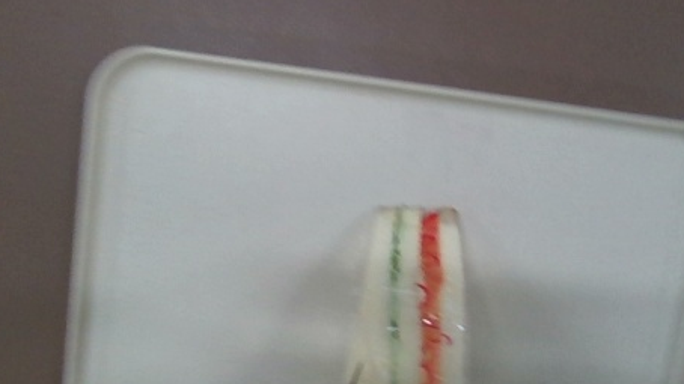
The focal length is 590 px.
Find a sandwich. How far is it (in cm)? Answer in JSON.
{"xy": [412, 332], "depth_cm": 31.1}
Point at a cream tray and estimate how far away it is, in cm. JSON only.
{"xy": [219, 267], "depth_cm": 35.4}
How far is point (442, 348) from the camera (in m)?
0.31
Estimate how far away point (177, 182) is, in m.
0.35
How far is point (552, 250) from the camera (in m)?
0.35
